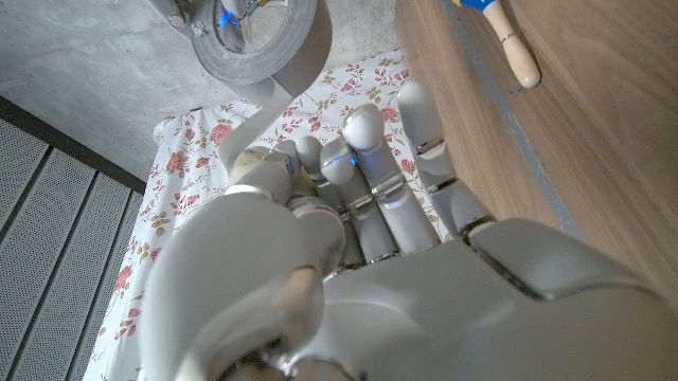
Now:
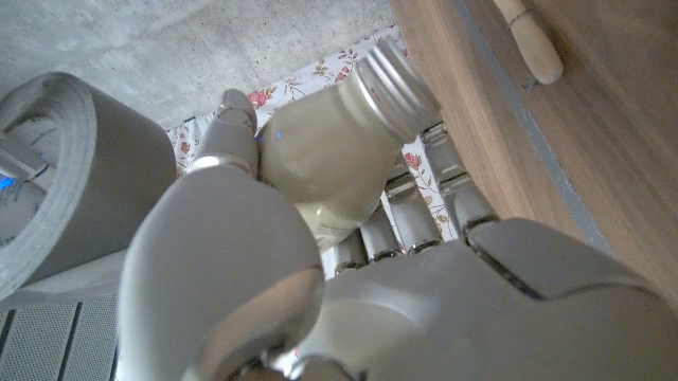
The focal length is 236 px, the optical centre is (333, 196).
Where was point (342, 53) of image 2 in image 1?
[349, 67]
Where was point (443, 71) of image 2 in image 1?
[441, 87]
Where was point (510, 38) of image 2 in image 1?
[500, 55]
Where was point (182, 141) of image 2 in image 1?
[187, 128]
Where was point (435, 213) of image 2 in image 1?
[427, 213]
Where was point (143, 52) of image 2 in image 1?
[161, 40]
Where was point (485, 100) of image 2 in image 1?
[478, 108]
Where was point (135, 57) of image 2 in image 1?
[151, 44]
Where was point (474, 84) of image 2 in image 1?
[468, 95]
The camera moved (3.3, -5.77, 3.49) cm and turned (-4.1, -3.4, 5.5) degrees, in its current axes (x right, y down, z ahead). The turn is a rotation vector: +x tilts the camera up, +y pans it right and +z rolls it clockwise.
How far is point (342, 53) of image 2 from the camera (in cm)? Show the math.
Same point in image 1: (349, 67)
Lens distortion: small, but non-square pixels can throw off triangulation
Depth ≈ 75.6 cm
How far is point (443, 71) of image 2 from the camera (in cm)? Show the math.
Same point in image 1: (441, 87)
Lens distortion: small, but non-square pixels can throw off triangulation
Depth ≈ 41.9 cm
